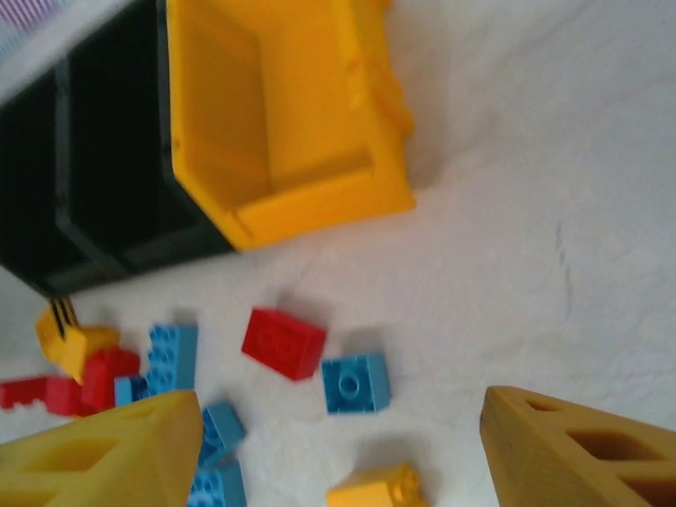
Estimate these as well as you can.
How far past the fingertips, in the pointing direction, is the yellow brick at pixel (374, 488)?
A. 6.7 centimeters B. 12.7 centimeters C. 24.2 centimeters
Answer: A. 6.7 centimeters
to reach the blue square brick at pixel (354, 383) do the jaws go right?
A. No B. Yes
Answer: B. Yes
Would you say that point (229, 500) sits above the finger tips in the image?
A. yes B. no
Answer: B. no
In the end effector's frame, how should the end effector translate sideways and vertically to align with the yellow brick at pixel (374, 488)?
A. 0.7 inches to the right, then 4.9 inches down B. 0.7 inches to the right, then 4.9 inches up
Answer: A. 0.7 inches to the right, then 4.9 inches down
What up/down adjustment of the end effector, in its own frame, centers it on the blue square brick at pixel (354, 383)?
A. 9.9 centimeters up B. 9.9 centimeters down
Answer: B. 9.9 centimeters down
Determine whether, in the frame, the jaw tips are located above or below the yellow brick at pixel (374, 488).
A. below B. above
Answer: B. above
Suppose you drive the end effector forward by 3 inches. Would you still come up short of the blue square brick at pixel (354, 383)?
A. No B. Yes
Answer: B. Yes
